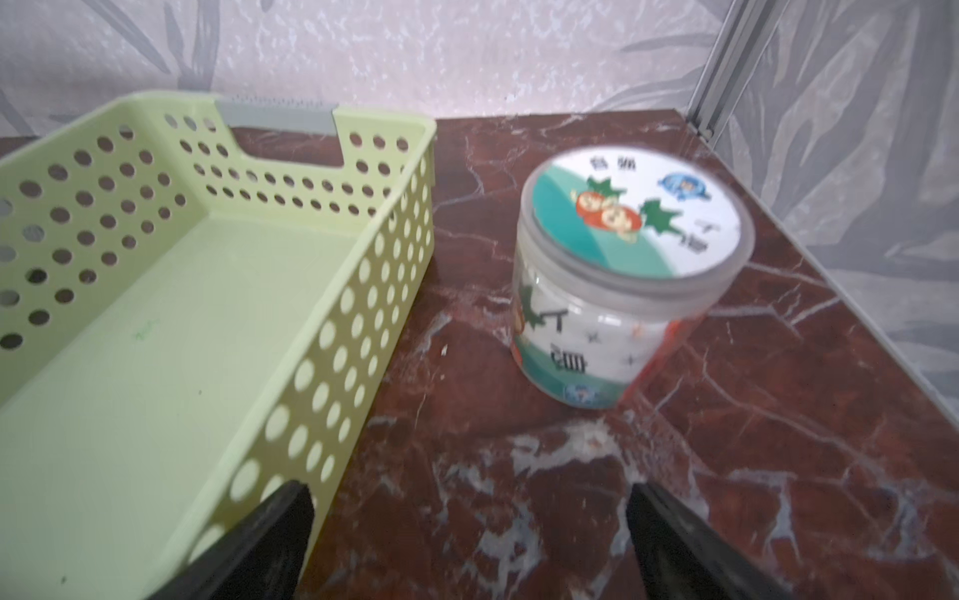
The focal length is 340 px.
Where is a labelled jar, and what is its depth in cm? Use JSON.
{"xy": [617, 291], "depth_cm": 11.1}
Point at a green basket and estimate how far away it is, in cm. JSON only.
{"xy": [156, 311], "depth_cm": 21.3}
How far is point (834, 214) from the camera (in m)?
0.280
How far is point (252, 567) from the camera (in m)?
0.072
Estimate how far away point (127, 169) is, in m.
0.218
